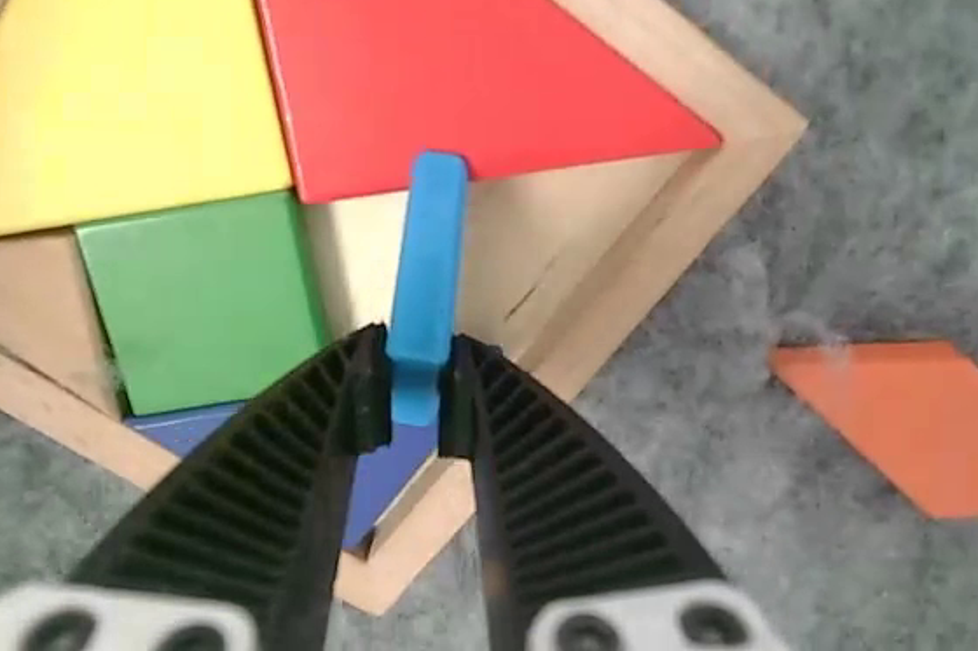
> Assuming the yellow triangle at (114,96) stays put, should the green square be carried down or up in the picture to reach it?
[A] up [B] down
[A]
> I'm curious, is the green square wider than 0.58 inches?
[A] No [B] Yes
[B]
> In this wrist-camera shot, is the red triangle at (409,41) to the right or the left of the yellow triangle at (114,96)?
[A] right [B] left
[A]
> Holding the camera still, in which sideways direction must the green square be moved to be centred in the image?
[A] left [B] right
[B]
